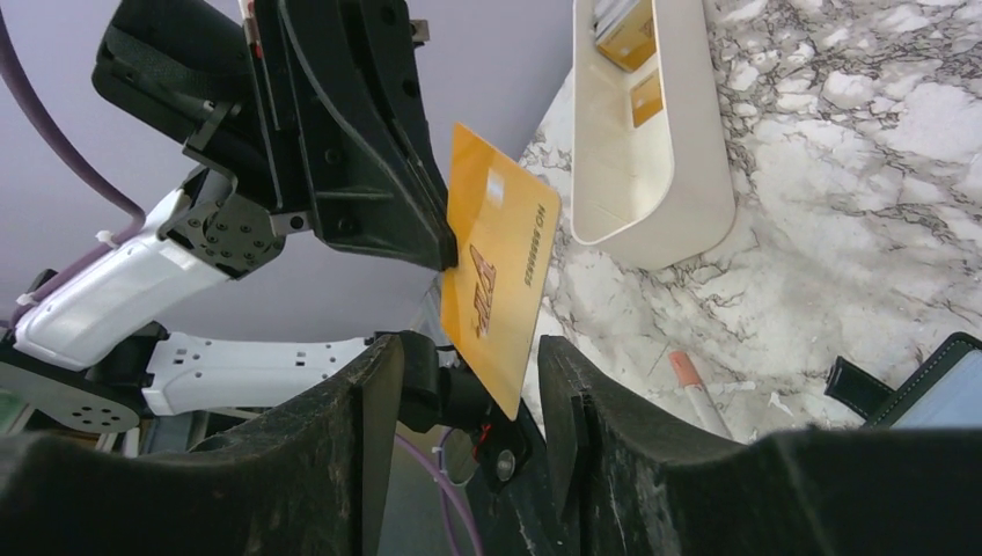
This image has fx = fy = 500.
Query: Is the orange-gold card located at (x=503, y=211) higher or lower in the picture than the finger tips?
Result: The orange-gold card located at (x=503, y=211) is higher in the picture.
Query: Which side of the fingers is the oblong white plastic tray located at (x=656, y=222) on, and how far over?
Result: 12.2 cm right or so.
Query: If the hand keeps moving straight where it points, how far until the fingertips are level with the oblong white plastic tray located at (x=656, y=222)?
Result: That'd be 17.3 cm.
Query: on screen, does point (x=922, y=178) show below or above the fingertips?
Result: In the picture, point (x=922, y=178) is above the fingertips.
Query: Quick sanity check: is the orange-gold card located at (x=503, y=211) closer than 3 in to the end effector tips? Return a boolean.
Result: True
